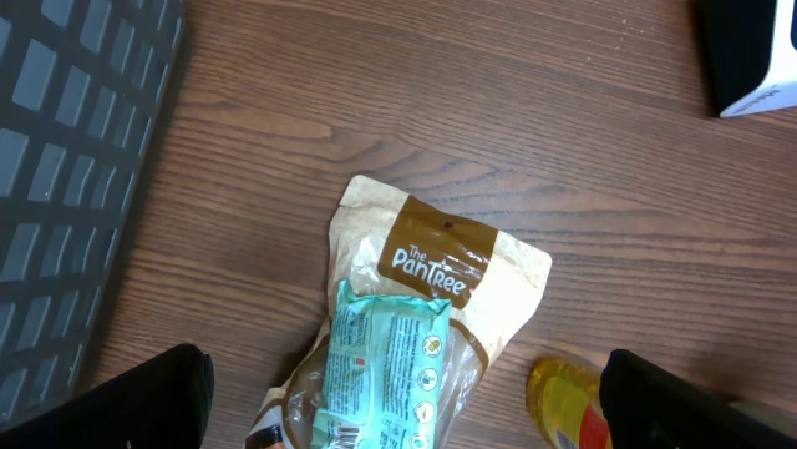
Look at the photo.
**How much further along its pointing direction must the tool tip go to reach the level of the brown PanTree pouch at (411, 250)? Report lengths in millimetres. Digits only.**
165

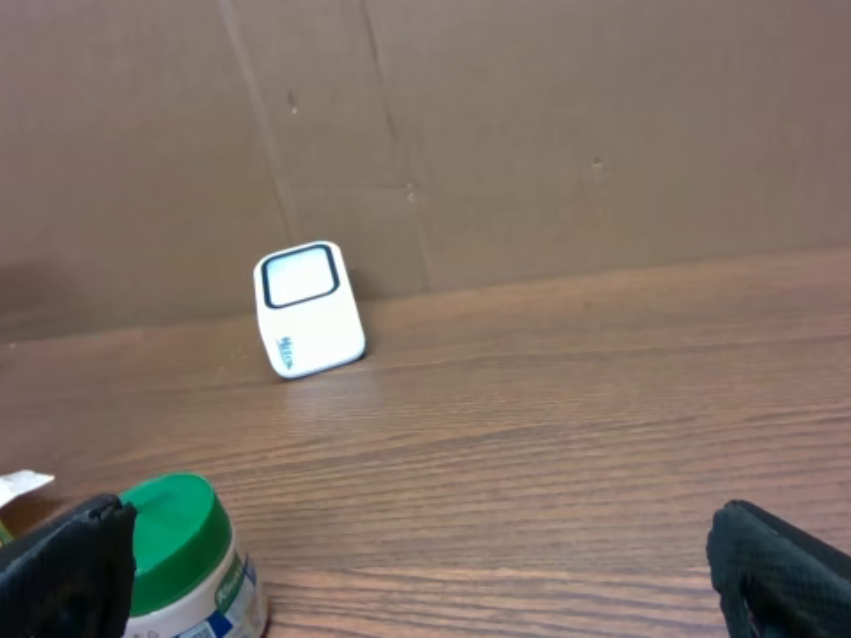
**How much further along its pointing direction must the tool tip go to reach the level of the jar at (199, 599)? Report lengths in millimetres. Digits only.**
107

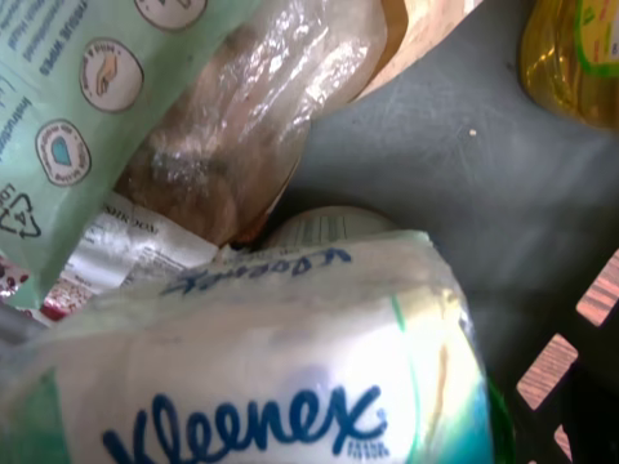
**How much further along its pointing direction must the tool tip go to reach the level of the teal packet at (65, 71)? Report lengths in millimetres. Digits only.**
13

